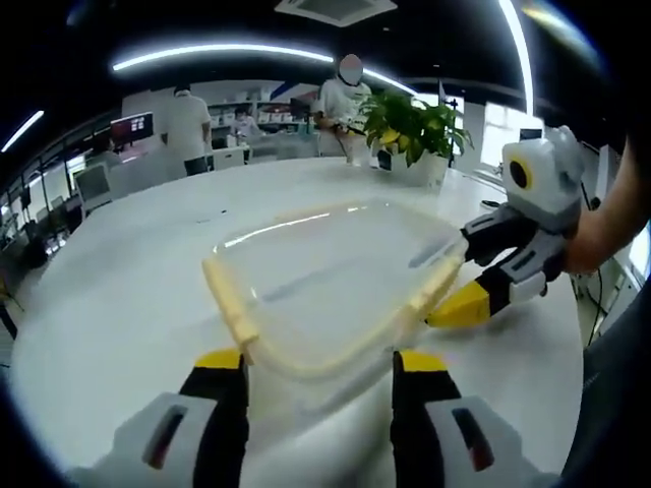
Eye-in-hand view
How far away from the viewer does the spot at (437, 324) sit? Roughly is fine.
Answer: 5in.
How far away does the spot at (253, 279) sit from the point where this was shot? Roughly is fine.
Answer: 7in.
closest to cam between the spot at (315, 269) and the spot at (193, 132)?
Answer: The spot at (315, 269).
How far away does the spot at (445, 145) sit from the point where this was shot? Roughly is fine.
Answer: 21in.
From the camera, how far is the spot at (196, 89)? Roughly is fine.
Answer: 126in.
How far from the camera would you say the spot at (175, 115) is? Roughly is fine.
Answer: 57in.
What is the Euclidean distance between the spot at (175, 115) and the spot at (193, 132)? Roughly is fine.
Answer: 12in.
